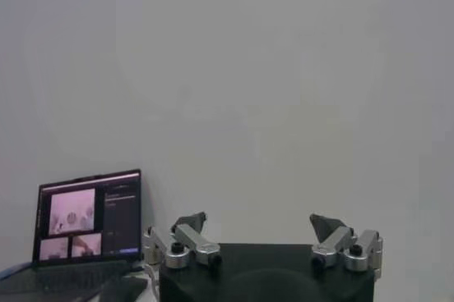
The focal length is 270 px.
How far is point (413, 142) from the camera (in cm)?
65.7
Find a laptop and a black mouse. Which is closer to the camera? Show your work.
Laptop: at (87, 236), depth ~ 75.2 cm
Black mouse: at (122, 290), depth ~ 49.0 cm
Comparison: 49.0 < 75.2
Answer: black mouse
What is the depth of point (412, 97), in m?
0.662
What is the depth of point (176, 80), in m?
0.790
